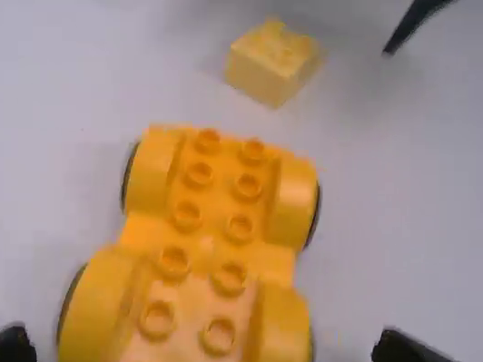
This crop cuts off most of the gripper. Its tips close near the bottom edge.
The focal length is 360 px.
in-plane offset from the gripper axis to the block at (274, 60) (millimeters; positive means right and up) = (33, 67)
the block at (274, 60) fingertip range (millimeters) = 129
